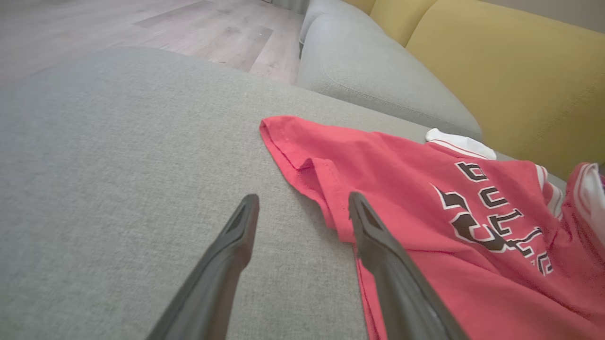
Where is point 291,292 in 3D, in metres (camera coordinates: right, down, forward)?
(-0.007, 0.075, 0.154)

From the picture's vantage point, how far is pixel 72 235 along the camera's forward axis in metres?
0.138

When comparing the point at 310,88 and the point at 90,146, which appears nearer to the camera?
the point at 90,146

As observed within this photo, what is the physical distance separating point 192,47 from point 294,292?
1516 mm

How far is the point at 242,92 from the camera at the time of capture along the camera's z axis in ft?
1.045

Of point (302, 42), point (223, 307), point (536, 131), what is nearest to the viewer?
point (223, 307)

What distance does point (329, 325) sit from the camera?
5.84 inches

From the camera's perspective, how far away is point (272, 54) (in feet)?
5.197

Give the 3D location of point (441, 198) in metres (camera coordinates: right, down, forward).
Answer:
(0.131, 0.017, 0.216)

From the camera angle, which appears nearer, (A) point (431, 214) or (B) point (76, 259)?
(B) point (76, 259)

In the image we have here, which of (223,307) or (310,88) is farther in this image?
(310,88)

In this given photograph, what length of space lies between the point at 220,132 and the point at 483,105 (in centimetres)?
91.0

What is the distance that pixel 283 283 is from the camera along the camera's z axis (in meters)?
0.156

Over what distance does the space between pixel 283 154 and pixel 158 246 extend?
13.5 cm

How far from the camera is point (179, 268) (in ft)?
0.473

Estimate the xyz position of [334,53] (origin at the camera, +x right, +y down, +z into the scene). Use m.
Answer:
(0.102, -0.408, 0.731)

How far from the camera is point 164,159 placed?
195 millimetres

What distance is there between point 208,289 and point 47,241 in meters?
0.148

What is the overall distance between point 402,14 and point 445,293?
192.6 cm

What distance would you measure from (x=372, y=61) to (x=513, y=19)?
0.566 m

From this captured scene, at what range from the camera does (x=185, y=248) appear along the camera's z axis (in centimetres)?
15.3

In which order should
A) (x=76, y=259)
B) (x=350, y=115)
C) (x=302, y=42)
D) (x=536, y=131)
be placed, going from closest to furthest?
1. (x=76, y=259)
2. (x=350, y=115)
3. (x=536, y=131)
4. (x=302, y=42)

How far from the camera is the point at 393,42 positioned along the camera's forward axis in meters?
1.247
